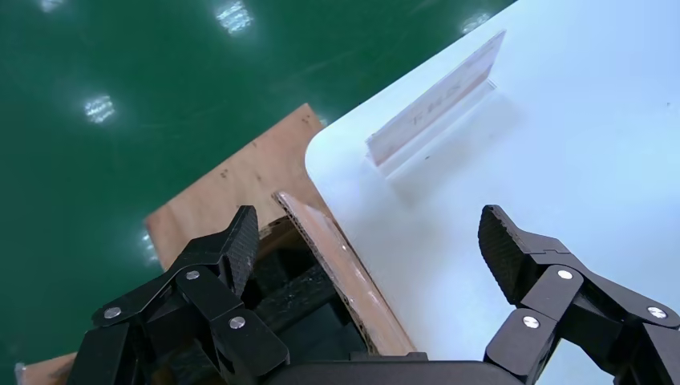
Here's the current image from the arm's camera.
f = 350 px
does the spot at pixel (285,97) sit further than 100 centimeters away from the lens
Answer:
No
